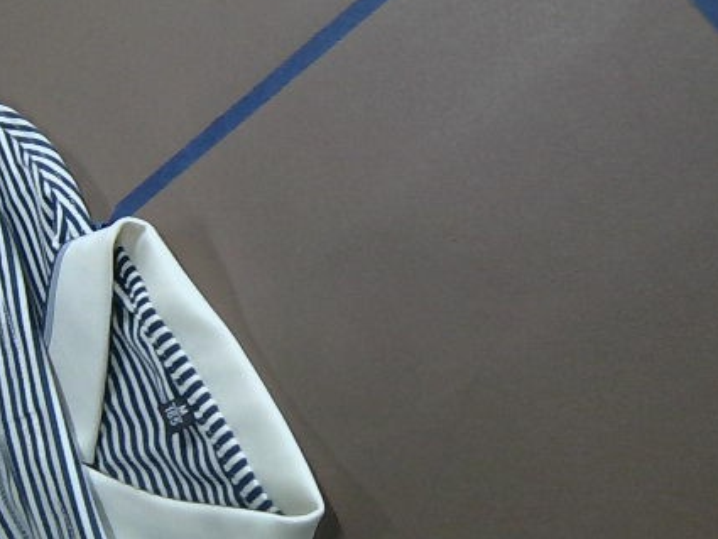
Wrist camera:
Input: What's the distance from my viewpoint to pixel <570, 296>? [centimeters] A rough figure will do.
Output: 29cm.
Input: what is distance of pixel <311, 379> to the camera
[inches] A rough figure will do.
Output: 13in.
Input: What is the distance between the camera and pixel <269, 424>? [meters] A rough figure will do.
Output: 0.32m.
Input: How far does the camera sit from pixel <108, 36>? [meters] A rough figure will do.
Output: 0.40m.
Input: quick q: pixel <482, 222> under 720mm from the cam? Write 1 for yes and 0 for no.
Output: 1
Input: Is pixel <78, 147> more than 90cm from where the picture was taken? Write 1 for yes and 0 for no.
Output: 0
